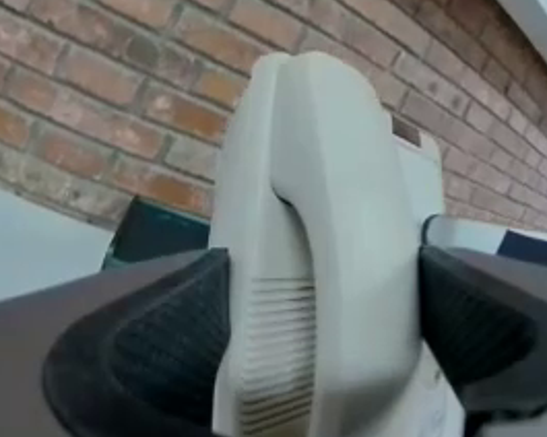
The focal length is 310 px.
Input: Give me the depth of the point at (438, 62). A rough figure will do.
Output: approx. 20 inches
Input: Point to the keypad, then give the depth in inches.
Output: no keypad in this image
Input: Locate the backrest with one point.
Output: not in this picture
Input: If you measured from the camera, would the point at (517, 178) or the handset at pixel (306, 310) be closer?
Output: the handset at pixel (306, 310)
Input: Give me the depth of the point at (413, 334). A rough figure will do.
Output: approx. 4 inches
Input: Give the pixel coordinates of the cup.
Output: not found
